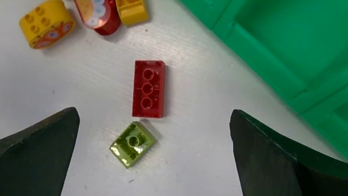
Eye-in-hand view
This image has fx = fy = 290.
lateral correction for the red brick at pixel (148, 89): 1.3 centimeters to the left.
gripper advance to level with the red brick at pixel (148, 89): 12.3 centimeters.
